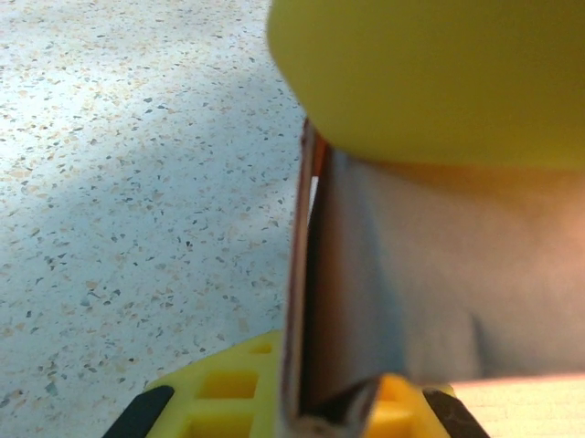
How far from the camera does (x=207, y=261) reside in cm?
13.8

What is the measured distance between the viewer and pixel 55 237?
0.14 m

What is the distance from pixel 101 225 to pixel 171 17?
0.17 m

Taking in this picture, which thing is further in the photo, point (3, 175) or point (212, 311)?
point (3, 175)

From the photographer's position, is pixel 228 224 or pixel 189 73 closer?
pixel 228 224

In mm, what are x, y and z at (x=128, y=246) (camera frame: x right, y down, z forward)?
(-63, 11, 137)

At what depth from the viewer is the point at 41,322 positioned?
0.12 meters

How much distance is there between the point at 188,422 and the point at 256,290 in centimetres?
7.8

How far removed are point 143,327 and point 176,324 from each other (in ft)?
0.04

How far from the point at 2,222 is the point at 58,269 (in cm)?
3.3

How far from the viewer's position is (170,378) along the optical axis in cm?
6.6

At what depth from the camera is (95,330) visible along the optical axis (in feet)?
0.39

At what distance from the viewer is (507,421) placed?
11.8cm

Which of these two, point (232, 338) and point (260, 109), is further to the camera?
point (260, 109)

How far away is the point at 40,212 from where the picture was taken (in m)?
0.14

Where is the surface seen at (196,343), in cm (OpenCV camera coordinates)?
(-3.3, 4.2, 12.0)

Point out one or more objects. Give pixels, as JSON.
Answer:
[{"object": "paper box", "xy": [420, 274]}]

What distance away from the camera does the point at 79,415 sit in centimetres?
10.3
